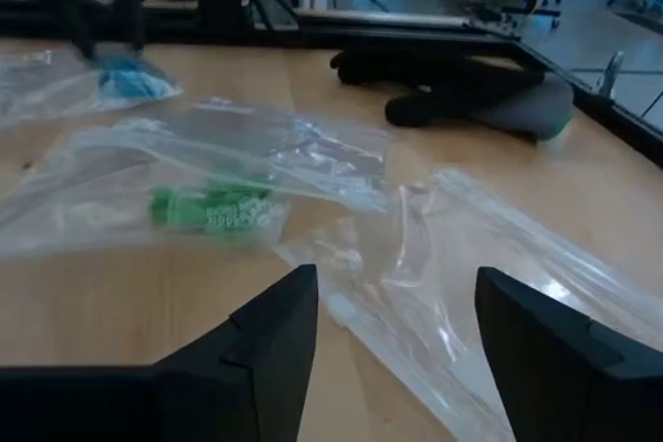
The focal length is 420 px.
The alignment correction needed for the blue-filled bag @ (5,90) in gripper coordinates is 28 centimetres left and 3 centimetres up.
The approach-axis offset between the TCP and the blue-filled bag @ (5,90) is 24 centimetres.
